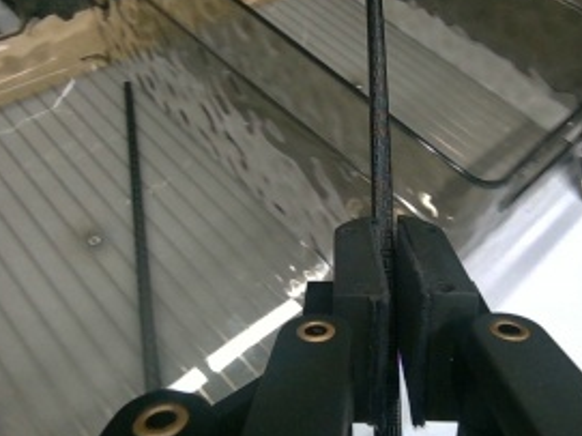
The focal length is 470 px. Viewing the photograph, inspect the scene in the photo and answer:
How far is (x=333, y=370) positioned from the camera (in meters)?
0.06

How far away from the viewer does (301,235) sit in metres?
0.23

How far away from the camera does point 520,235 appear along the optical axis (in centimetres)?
24.2

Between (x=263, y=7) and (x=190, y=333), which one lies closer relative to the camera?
(x=190, y=333)

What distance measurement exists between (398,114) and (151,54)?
0.487 ft

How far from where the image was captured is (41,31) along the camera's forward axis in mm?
281

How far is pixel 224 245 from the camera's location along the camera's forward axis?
0.23 meters

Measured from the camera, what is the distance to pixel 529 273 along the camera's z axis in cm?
22.9

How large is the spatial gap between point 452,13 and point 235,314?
267 millimetres

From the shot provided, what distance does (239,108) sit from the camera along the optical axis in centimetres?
20.9

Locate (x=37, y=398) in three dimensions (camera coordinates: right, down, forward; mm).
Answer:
(-99, 71, 192)

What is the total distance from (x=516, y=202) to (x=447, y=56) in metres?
0.13

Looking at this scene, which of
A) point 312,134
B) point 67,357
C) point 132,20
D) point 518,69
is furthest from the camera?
point 518,69

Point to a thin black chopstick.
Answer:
[379, 97]

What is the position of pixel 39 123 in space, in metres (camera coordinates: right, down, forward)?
(-0.139, -0.053, 0.275)

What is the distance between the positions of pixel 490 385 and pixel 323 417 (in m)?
0.02

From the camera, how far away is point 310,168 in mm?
190

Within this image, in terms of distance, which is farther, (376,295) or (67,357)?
(67,357)
